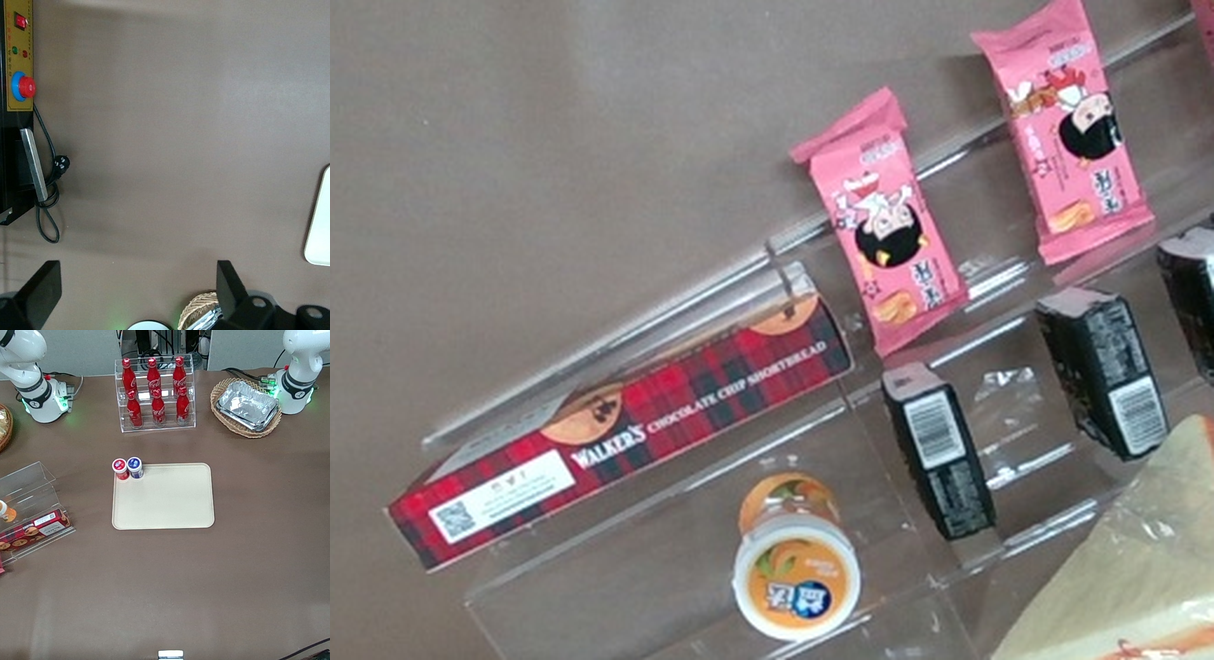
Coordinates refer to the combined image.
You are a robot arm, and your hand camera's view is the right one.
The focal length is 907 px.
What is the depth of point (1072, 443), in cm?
54.4
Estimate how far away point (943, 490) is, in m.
0.409
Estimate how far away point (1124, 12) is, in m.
0.491
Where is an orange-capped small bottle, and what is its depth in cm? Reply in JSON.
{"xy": [795, 565], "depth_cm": 38.9}
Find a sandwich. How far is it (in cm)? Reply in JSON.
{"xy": [1168, 586], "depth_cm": 33.1}
